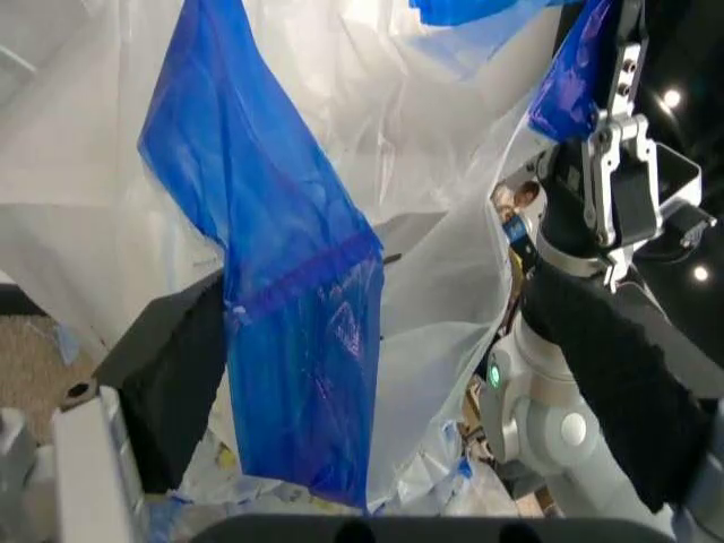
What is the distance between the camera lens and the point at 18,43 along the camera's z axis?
29.2cm

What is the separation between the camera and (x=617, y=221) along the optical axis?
25.3 centimetres

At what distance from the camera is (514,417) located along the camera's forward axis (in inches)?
15.28

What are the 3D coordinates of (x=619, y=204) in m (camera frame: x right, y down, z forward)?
(0.177, -0.036, 0.250)

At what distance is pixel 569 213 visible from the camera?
0.277 meters

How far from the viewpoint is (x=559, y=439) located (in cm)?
36.7

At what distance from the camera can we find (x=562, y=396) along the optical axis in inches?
14.10

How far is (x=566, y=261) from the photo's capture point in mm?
286

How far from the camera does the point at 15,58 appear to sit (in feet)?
0.967

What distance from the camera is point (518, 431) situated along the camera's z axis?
389 millimetres
